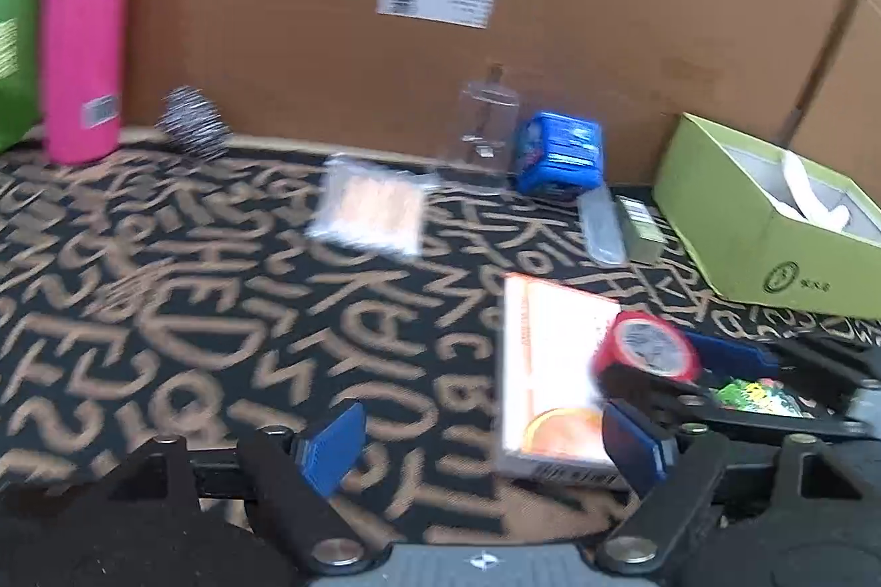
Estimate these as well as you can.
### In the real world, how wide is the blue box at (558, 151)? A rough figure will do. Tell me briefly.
The blue box at (558, 151): about 7cm.

